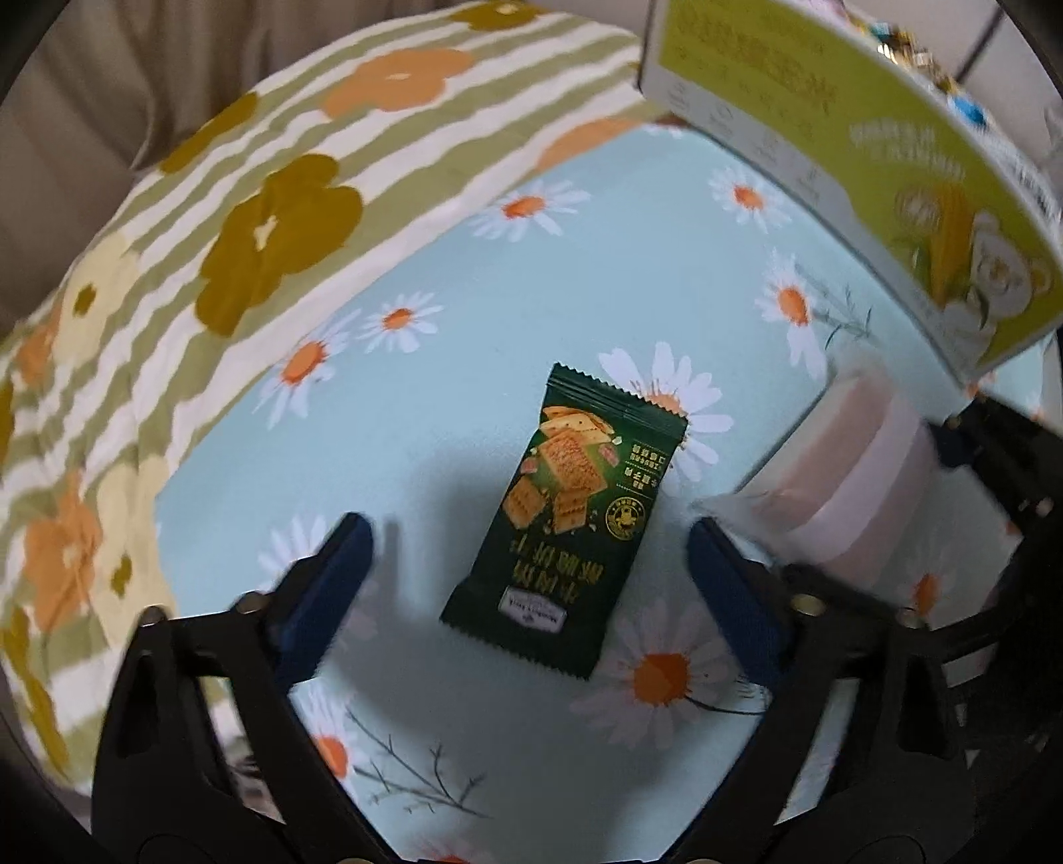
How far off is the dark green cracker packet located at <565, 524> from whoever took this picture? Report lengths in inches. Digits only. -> 5.1
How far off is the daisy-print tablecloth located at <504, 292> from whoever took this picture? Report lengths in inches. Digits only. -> 6.7
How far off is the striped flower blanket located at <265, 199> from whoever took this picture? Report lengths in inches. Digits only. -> 17.5
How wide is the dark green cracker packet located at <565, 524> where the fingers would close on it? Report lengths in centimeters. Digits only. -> 4.8
